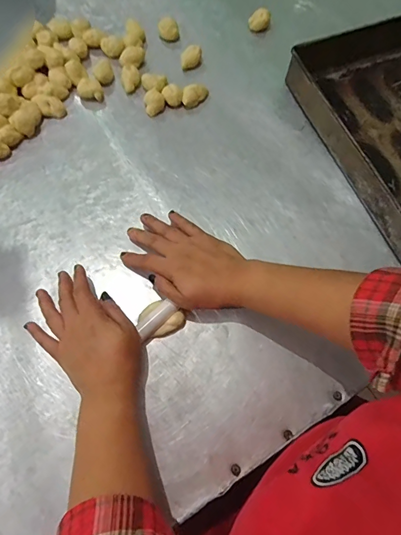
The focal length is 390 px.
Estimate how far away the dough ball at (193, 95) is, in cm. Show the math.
Edges: (182, 95), (208, 95)
Actual size ≈ 3.9 cm
Size in the image = 208 - 182 = 26 px
Depth = focal length * actual size / size in the image = 390 * 3.9 / 26 = 58.5 cm
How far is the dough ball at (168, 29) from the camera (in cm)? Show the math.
Edges: (168, 16), (168, 42)
Actual size ≈ 4.1 cm
Size in the image = 42 - 16 = 26 px
Depth = focal length * actual size / size in the image = 390 * 4.1 / 26 = 61.5 cm
